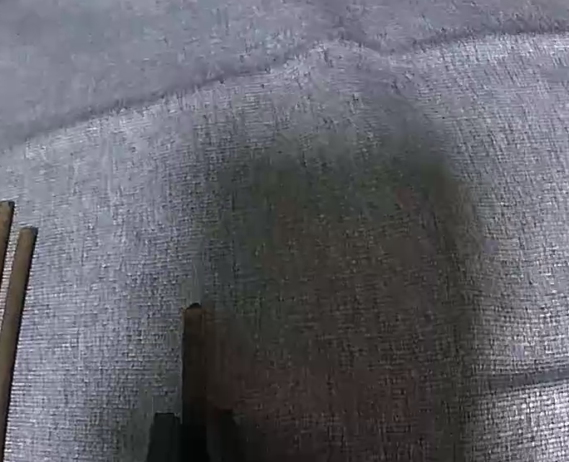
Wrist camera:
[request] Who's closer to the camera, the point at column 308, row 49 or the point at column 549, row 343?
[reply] point at column 549, row 343
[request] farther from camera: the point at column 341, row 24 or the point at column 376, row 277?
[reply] point at column 341, row 24
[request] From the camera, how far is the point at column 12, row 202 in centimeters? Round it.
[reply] 16
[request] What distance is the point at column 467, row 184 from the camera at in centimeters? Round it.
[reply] 14
